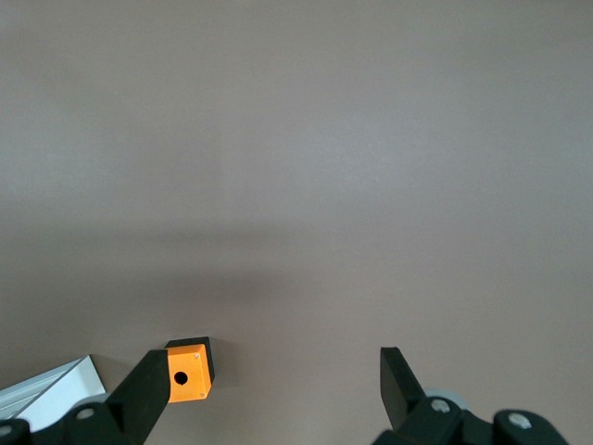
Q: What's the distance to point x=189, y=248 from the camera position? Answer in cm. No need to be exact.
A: 61 cm
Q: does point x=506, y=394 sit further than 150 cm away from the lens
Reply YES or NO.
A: NO
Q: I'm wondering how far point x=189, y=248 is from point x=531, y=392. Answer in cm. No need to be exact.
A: 66 cm
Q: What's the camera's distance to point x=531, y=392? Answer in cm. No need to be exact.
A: 64 cm
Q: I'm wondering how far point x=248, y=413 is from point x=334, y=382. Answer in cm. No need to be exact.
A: 16 cm
